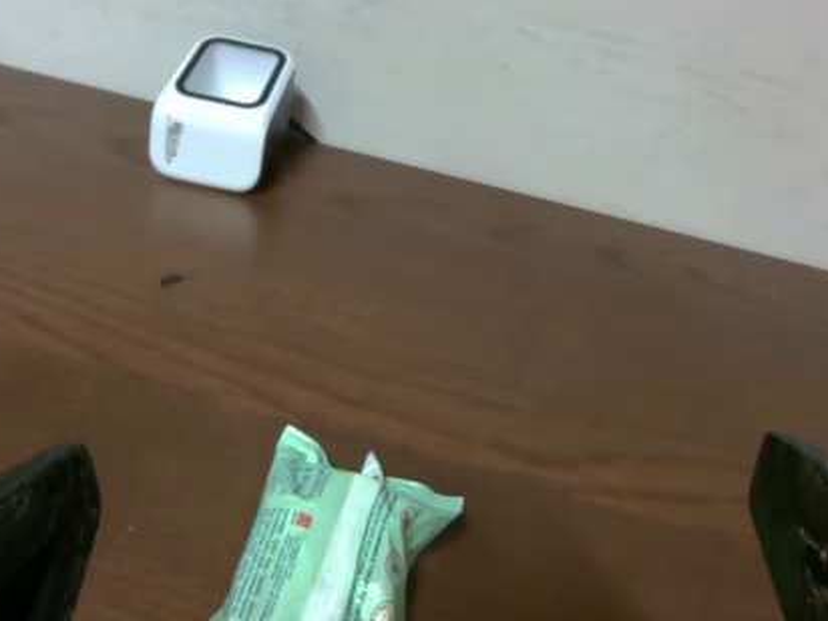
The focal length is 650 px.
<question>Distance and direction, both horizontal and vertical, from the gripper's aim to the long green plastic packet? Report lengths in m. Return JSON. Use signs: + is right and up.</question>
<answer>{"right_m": -0.025, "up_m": -0.116}</answer>
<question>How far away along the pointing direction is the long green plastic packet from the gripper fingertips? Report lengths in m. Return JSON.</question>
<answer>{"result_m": 0.102}</answer>
